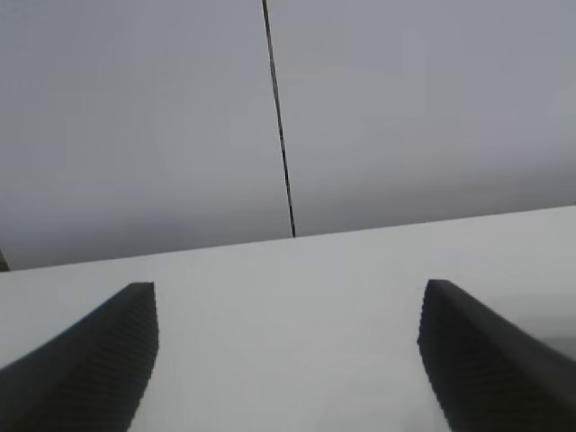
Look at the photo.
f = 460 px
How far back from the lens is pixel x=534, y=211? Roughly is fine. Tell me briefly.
The camera's distance to pixel x=534, y=211 comes out to 54 cm.
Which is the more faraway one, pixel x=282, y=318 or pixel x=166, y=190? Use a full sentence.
Of pixel x=282, y=318 and pixel x=166, y=190, the camera is farther from pixel x=166, y=190.
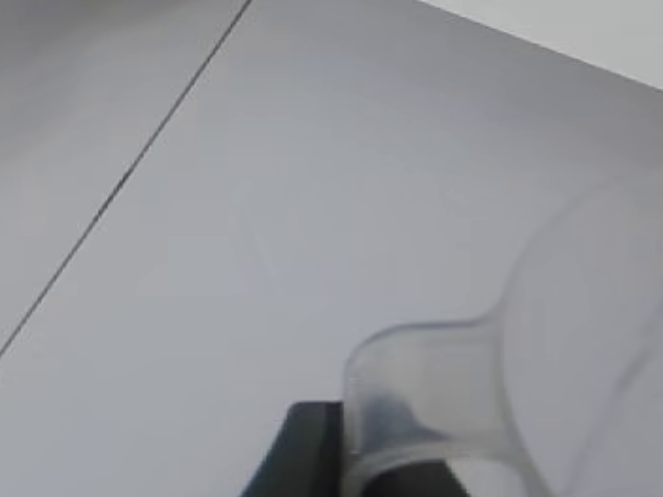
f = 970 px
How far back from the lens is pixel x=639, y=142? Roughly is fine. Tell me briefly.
The camera's distance to pixel x=639, y=142 comes out to 52 cm.
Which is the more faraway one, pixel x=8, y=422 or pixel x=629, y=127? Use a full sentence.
Of pixel x=8, y=422 and pixel x=629, y=127, the camera is farther from pixel x=8, y=422.
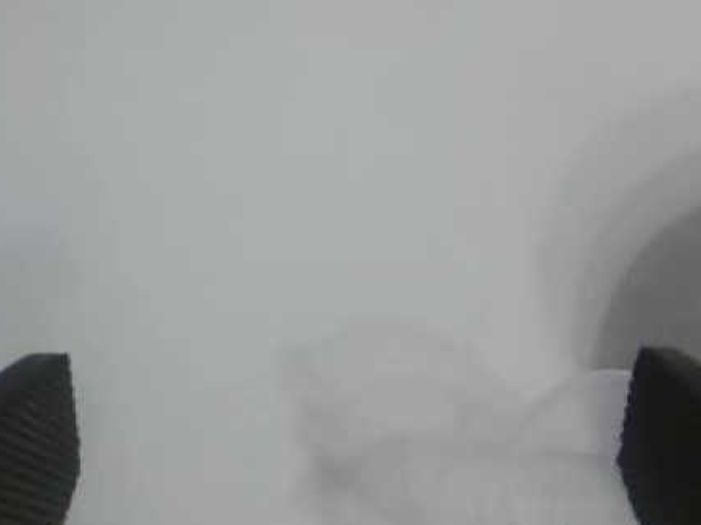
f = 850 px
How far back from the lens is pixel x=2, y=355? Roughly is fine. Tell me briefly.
The camera's distance to pixel x=2, y=355 comes out to 35 cm.
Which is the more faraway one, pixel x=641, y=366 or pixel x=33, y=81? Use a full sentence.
Of pixel x=641, y=366 and pixel x=33, y=81, the camera is farther from pixel x=33, y=81.
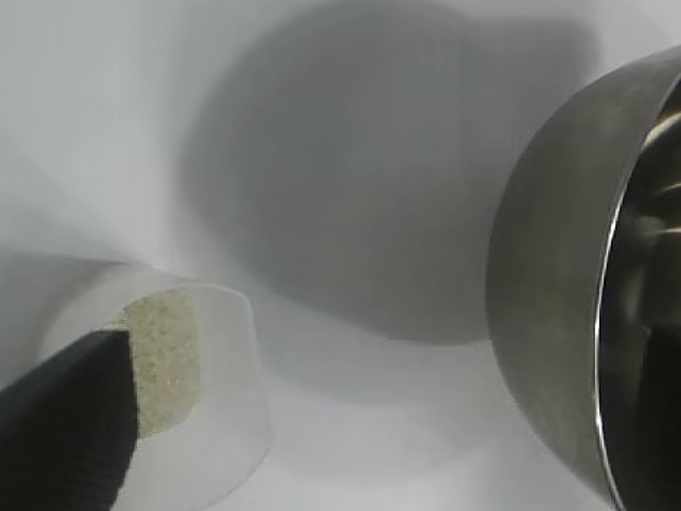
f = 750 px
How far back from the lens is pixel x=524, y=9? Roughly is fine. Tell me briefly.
The camera's distance to pixel x=524, y=9 comes out to 40 cm.
